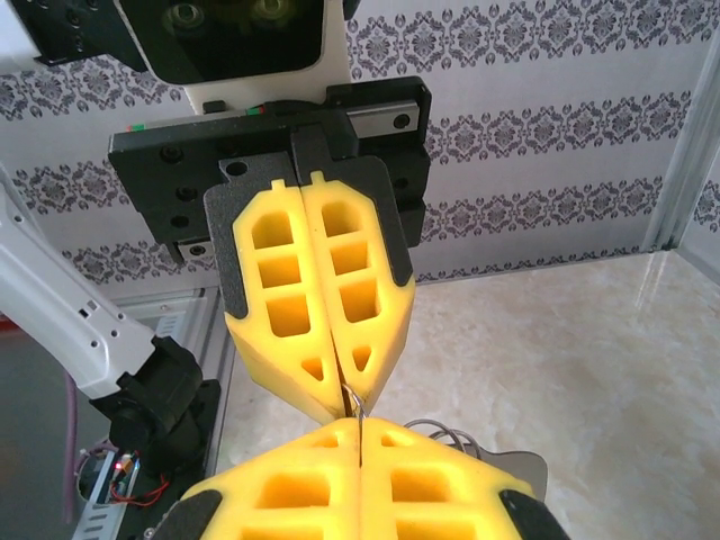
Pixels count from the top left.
Operator: In this picture, how far from the camera is the surface at (504, 98), in mm? Tell me briefly.
Robot: It's about 621 millimeters away.
Operator: How far would I have to move to get from the surface at (504, 98) to the surface at (597, 513) in a straight line, in mm? Tell me briefly.
Robot: approx 517 millimeters
Operator: Along the viewing direction, how far away is the surface at (344, 242), in mm? Tell me briefly.
Robot: Close to 121 millimeters.
